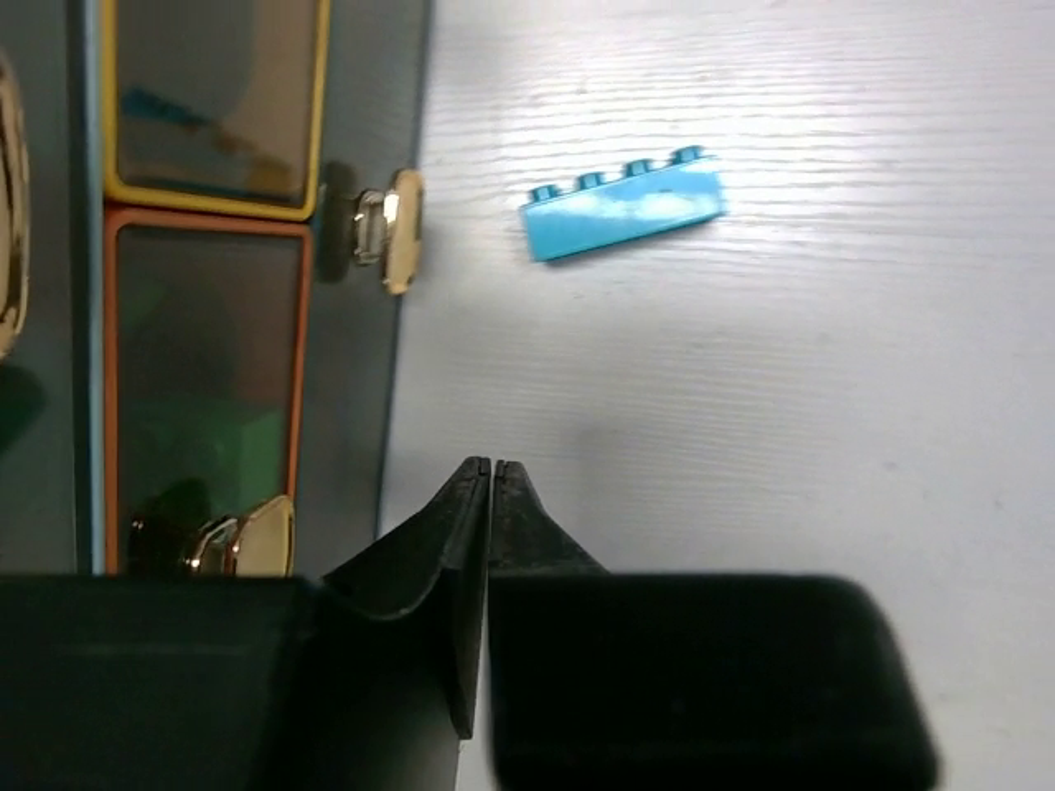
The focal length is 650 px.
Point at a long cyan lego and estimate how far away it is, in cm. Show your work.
Pixel: (627, 206)
Endpoints: (522, 228), (719, 178)
Size in the image = sqrt((719 - 522)^2 + (228 - 178)^2) = 203 px
Physical size ≈ 6.4 cm
Depth = focal length * physical size / size in the image = 650 * 6.4 / 203 = 20.5 cm
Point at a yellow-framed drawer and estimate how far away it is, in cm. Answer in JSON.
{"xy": [215, 99], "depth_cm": 12.1}
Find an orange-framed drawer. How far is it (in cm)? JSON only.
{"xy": [206, 379], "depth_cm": 13.5}
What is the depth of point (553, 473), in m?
0.263
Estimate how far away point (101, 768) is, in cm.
2.9
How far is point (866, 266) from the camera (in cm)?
22.9
